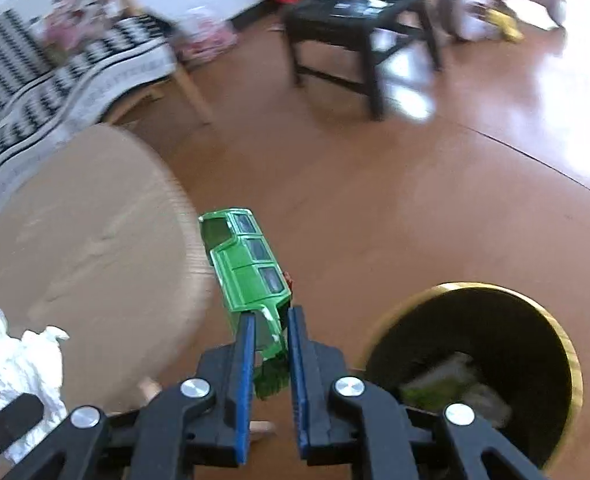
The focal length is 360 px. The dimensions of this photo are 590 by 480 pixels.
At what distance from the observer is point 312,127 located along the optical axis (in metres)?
1.027

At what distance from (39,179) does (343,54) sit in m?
1.167

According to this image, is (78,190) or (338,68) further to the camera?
(338,68)

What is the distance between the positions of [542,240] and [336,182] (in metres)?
0.502

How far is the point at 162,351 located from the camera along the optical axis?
216 mm

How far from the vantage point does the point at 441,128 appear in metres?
0.854

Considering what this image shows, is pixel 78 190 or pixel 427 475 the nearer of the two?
pixel 427 475

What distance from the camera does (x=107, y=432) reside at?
6.3 centimetres

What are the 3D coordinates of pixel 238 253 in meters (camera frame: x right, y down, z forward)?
(-0.022, 0.005, 0.138)

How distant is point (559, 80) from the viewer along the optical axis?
81.0cm

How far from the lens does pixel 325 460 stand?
0.219ft

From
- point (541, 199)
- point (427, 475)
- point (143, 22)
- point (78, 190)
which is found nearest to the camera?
point (427, 475)

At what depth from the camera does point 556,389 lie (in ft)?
0.935

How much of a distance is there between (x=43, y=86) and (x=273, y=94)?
0.818 m

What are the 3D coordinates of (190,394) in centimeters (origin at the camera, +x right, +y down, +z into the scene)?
(-2.4, 3.6, 7.5)

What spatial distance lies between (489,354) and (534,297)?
0.194 m

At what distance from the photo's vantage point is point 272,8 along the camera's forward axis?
6.055 feet

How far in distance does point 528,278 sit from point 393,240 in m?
0.293

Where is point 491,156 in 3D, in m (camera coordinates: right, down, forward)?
(0.475, -0.196, 0.749)

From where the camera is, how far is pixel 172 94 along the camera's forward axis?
61.83 inches

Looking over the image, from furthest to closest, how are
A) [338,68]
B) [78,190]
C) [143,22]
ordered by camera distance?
1. [338,68]
2. [143,22]
3. [78,190]

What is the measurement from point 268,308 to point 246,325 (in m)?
0.014

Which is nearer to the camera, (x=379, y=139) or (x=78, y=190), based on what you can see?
(x=78, y=190)
